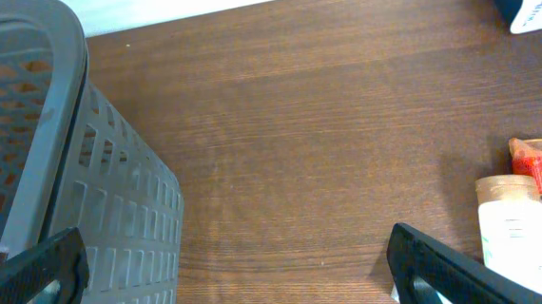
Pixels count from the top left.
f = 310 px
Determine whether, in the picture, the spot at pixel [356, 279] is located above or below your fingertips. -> Below
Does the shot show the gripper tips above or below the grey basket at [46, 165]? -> Below
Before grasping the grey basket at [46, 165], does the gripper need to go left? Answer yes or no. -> Yes
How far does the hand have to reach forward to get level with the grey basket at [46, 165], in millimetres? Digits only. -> 49
